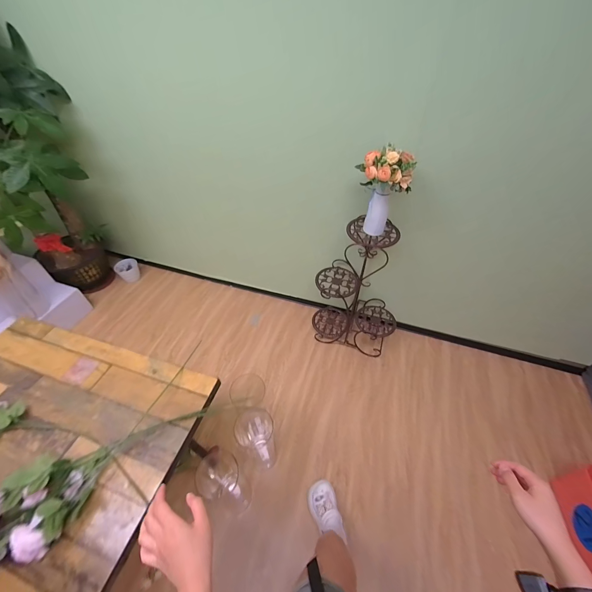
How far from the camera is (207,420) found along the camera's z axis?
1.354 metres

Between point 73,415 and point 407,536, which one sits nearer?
point 73,415

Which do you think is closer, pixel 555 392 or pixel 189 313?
pixel 555 392

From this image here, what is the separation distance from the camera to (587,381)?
133.0 centimetres

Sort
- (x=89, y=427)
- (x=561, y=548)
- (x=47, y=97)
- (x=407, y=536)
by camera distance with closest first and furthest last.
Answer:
1. (x=561, y=548)
2. (x=89, y=427)
3. (x=407, y=536)
4. (x=47, y=97)

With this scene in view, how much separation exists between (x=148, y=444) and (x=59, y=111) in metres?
1.697

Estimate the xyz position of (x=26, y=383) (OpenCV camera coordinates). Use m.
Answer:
(-0.786, 0.256, 0.809)

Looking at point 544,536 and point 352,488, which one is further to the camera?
point 352,488

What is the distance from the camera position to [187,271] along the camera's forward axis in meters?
2.133

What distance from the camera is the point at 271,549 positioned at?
1.154 metres

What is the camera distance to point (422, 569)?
102.8cm

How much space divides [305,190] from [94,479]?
4.740ft

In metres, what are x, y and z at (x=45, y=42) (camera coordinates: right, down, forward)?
(-1.131, -1.145, 1.253)

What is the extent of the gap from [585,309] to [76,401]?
1.905m

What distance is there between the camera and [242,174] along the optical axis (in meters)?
1.646

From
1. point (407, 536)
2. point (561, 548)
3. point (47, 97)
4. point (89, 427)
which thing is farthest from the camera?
point (47, 97)

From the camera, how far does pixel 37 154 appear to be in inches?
48.60

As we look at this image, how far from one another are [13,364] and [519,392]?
2038 millimetres

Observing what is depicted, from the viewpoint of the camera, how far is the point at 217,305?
1.905 meters

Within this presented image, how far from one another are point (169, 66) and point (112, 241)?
121.5 centimetres

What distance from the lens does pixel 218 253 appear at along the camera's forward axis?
6.595ft

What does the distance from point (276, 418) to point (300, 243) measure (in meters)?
0.996

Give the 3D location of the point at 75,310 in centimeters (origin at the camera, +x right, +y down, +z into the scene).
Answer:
(-134.9, 9.1, 170.2)
